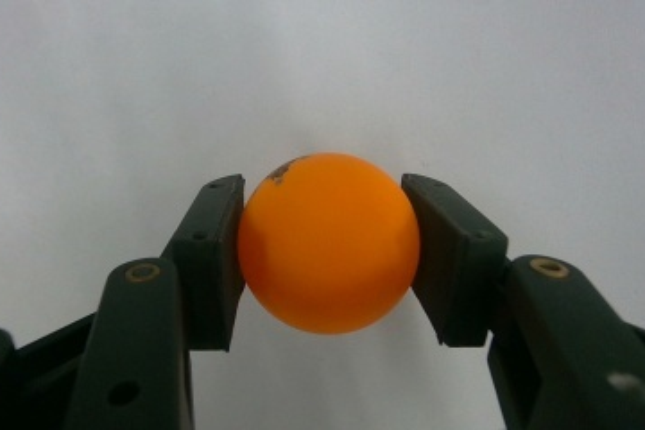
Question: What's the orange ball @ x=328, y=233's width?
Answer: 1.6 in

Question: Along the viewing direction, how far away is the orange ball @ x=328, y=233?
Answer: 3.2 in

